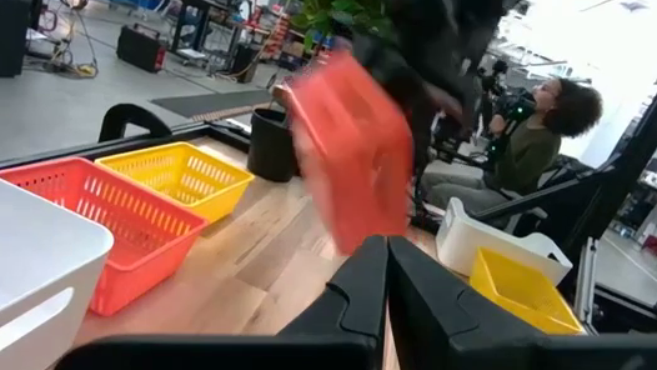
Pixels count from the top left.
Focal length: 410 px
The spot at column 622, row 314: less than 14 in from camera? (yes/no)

No

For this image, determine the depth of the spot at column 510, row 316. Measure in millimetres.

The spot at column 510, row 316 sits about 62 mm away.

